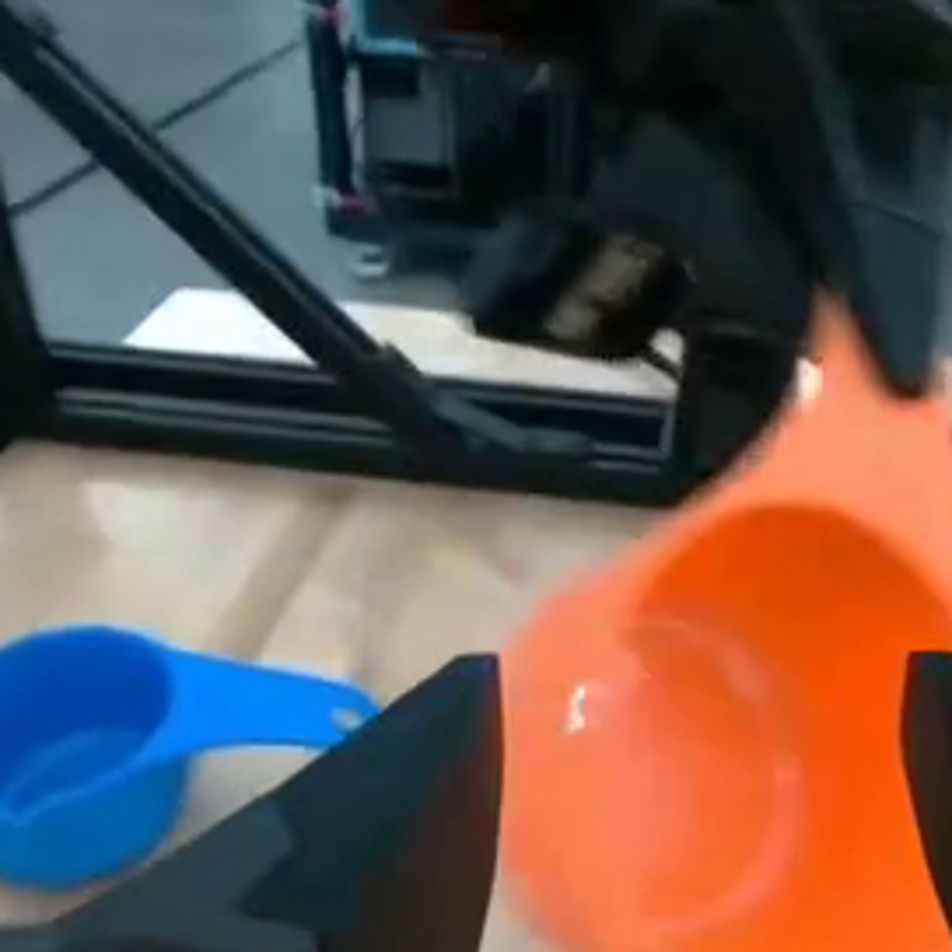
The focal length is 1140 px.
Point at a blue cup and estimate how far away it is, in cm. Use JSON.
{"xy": [50, 743], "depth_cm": 38.5}
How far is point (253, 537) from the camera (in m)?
0.51
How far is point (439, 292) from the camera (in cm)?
259.0
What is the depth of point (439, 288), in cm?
259.0
